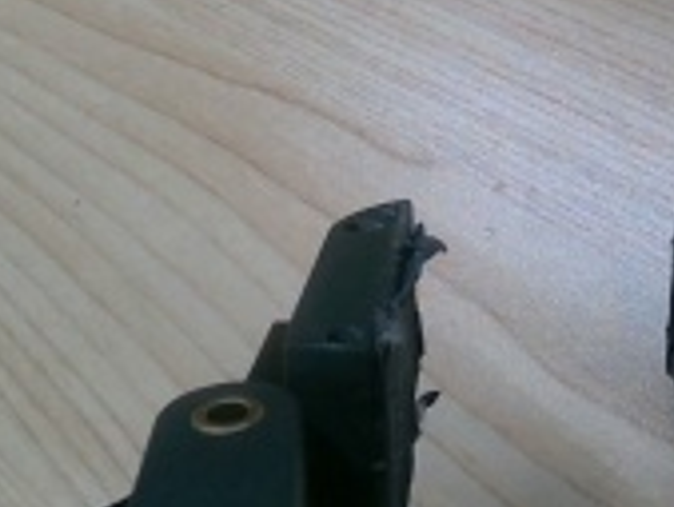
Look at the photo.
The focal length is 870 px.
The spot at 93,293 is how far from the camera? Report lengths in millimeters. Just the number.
174
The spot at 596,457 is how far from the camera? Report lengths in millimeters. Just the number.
119
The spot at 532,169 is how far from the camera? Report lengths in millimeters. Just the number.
139
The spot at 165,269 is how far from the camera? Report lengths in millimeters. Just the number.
168
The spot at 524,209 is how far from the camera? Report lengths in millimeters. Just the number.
137
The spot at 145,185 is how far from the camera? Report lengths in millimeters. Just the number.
178
